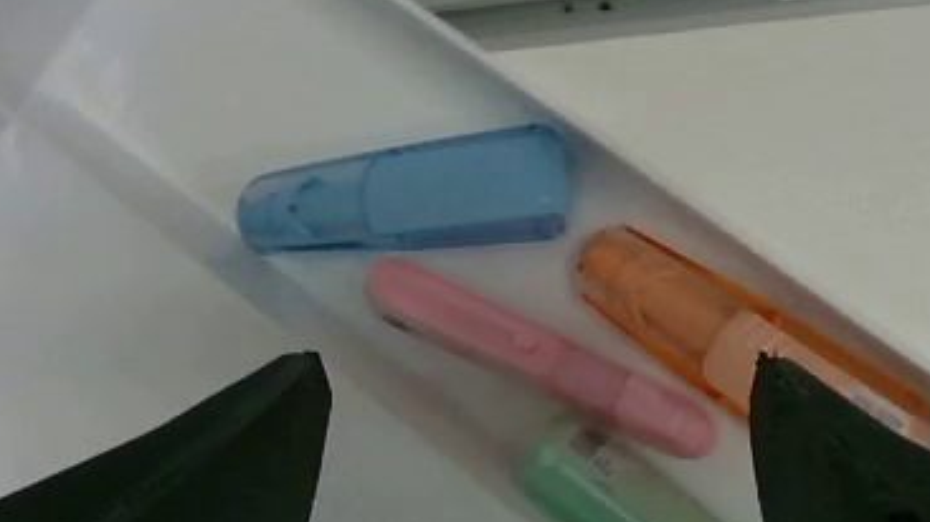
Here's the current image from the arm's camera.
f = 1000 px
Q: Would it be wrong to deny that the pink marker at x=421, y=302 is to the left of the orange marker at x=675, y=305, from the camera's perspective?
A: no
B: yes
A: B
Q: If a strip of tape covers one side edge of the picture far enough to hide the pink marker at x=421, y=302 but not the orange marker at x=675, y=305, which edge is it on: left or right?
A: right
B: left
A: B
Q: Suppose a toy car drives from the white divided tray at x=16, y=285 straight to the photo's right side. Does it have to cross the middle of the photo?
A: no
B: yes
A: B
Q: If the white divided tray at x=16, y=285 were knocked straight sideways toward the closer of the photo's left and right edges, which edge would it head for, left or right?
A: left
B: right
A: A
